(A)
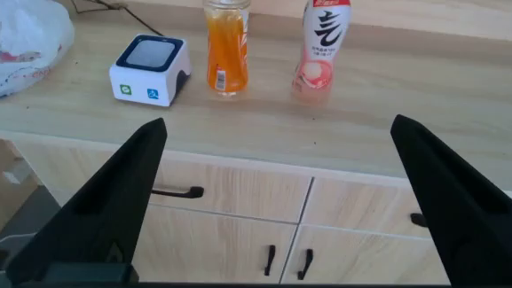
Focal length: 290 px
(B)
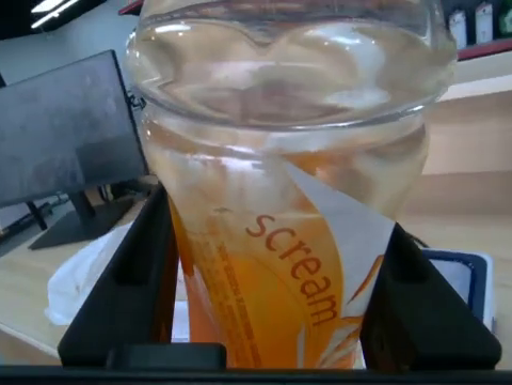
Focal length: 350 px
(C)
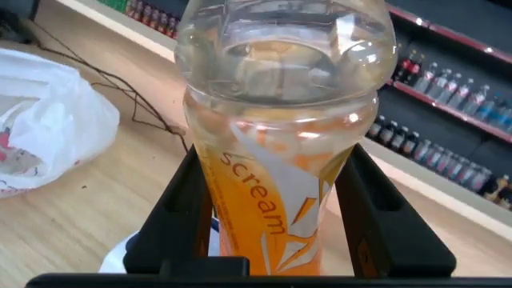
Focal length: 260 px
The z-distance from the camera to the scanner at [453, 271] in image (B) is thirteen inches.
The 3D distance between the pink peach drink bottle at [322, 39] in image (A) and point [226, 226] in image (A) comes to fifteen inches.
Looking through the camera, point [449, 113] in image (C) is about sixty-four inches away.
